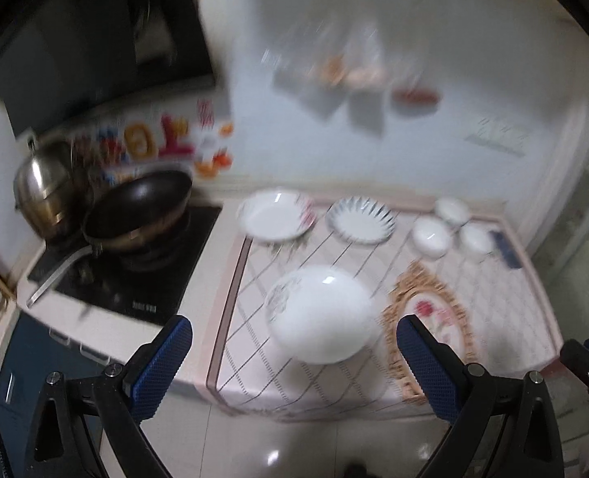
How far is the blue-striped plate at <360, 219> from where the picture was taken? -> The blue-striped plate at <360, 219> has a depth from the camera of 0.674 metres.
I need to know which is nearer the camera, the large white plate at <321, 313> or the flower-rimmed plate at <275, 220>. -> Of the two, the large white plate at <321, 313> and the flower-rimmed plate at <275, 220>, the one nearest the camera is the large white plate.
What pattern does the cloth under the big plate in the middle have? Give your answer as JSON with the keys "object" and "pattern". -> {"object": "tablecloth", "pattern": "crisscross diagonal lines"}
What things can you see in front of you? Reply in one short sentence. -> I can see a stove with a pan and a metal pot, a table with a patterned cloth, and several plates and small bowls.
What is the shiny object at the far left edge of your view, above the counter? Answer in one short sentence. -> It is a silver metal pot with a lid.
